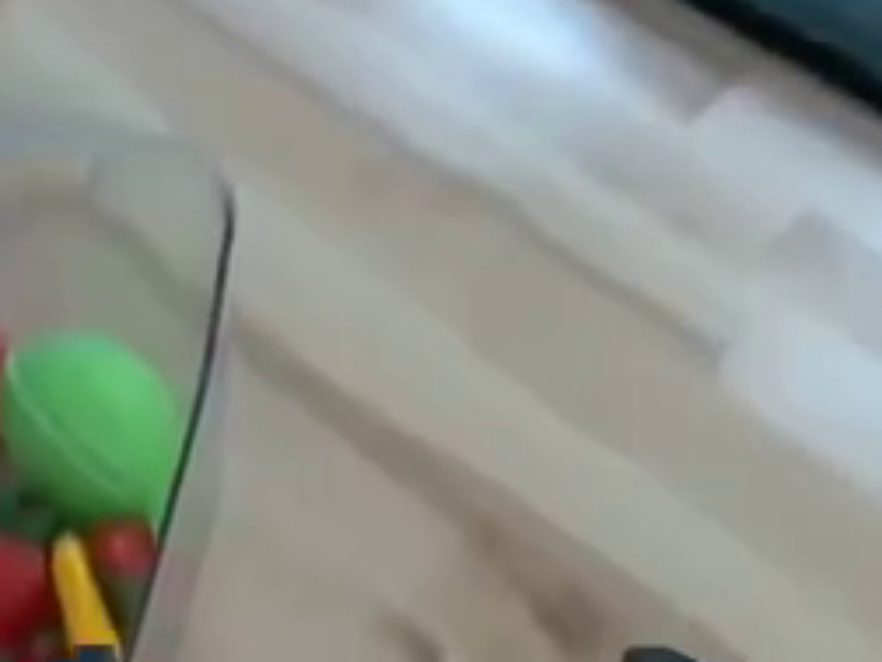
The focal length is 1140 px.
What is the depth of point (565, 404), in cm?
37.9
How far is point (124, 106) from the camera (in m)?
0.446
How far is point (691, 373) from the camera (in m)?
0.382
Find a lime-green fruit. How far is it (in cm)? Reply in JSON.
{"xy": [82, 397], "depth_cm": 33.3}
